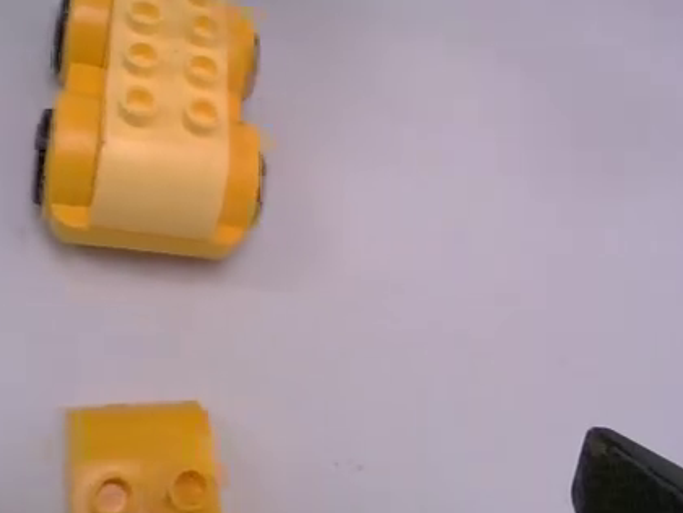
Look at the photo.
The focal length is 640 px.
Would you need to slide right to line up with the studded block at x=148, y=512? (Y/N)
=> N
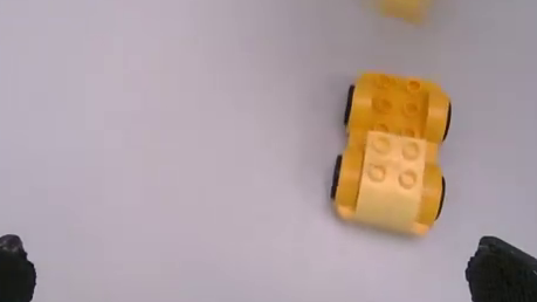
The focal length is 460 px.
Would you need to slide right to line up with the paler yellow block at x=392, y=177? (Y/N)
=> Y
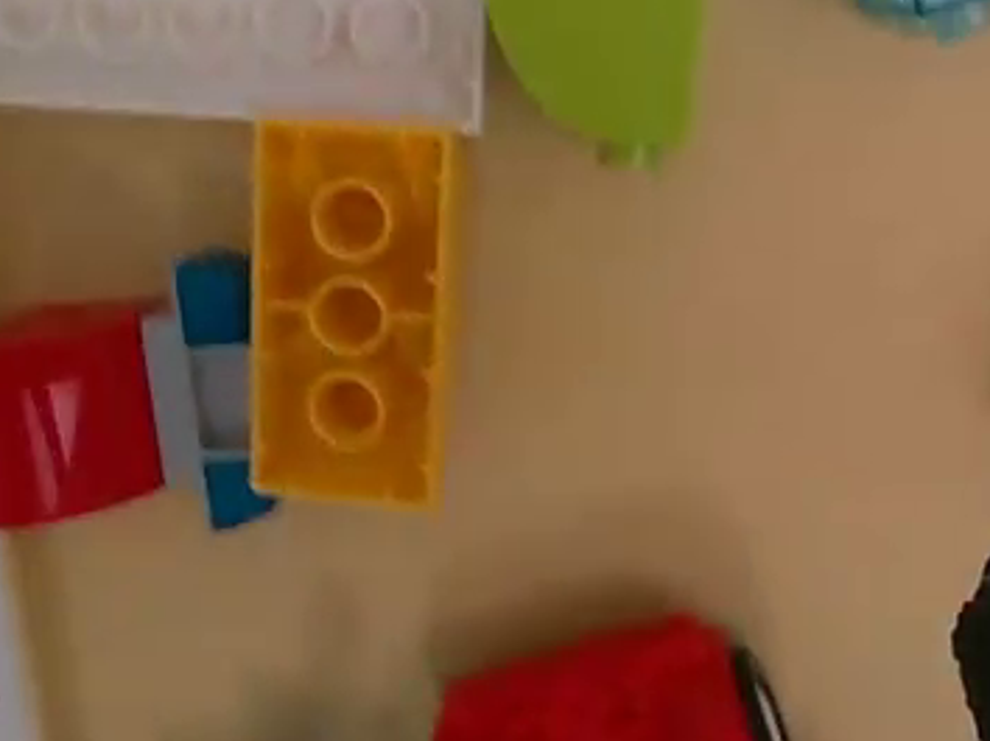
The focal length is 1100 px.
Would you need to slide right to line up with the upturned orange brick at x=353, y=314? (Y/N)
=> N
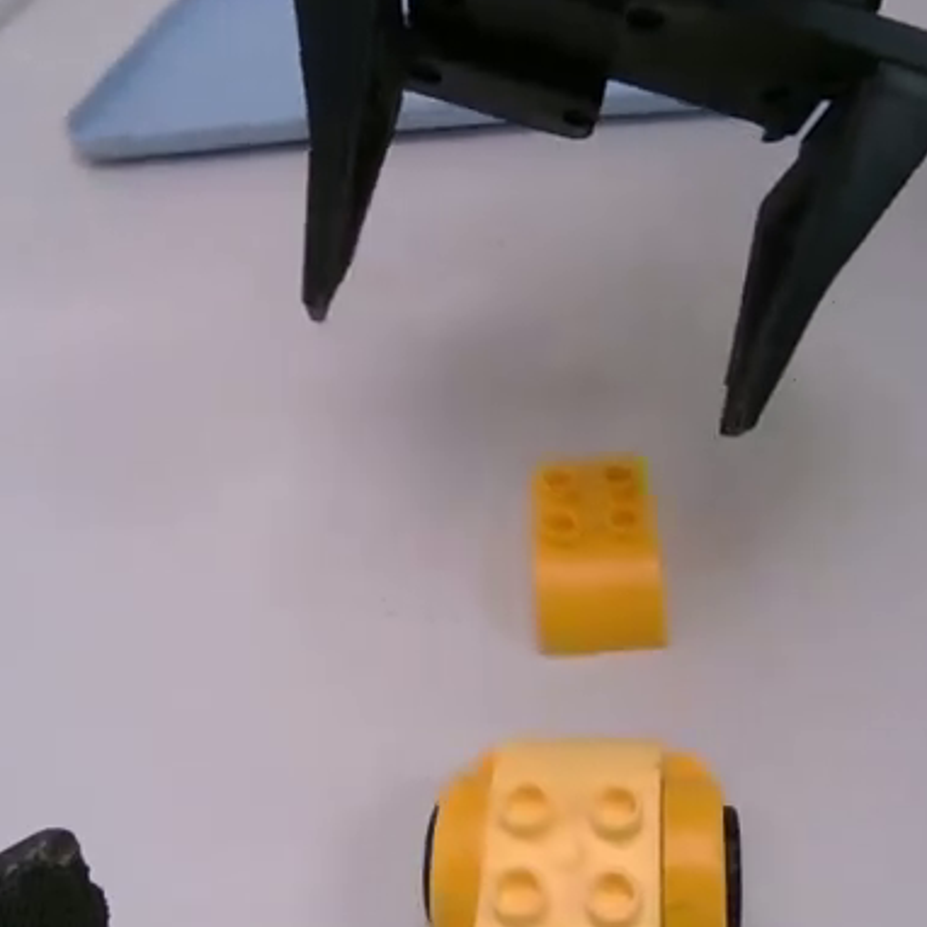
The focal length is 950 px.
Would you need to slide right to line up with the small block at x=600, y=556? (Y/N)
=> Y
